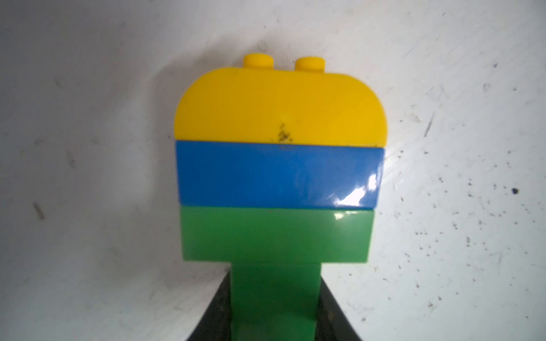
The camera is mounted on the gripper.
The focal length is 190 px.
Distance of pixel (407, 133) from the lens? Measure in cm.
It's about 9 cm away.
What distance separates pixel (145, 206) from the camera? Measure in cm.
9 cm, roughly.
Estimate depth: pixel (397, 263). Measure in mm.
109 mm.
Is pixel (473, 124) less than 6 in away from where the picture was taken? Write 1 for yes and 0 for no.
1
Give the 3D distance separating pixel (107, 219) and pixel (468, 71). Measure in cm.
approx 18 cm
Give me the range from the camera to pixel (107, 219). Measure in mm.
91 mm, roughly.
